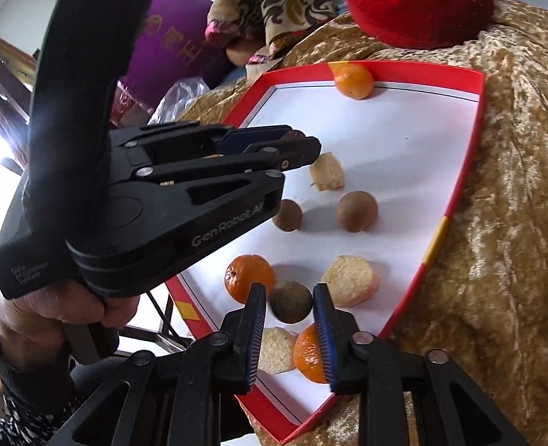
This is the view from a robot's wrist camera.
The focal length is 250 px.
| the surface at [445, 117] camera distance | 13.8 centimetres |
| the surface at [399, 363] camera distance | 6.5 centimetres |
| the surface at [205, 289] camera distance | 22.5 centimetres |
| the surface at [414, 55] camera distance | 17.5 centimetres |
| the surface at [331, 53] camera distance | 24.4 centimetres |
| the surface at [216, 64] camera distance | 43.8 centimetres |
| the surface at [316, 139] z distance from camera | 15.4 centimetres |
